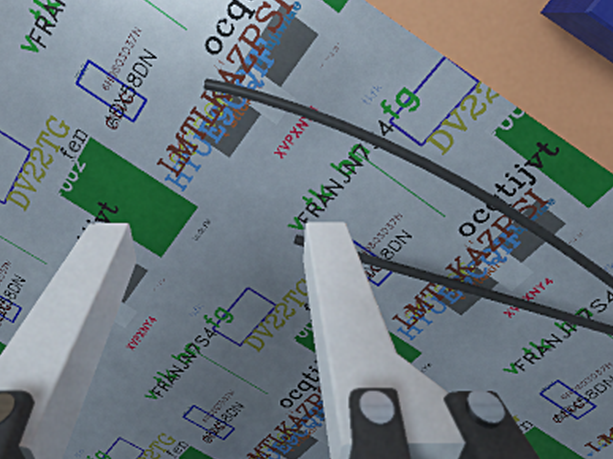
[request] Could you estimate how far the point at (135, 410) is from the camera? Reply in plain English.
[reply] Its depth is about 30.1 centimetres.
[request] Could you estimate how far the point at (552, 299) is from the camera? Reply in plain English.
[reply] Its depth is about 26.2 centimetres.
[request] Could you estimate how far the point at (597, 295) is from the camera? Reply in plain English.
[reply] Its depth is about 26.1 centimetres.
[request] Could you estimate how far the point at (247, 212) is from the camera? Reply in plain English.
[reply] Its depth is about 22.9 centimetres.
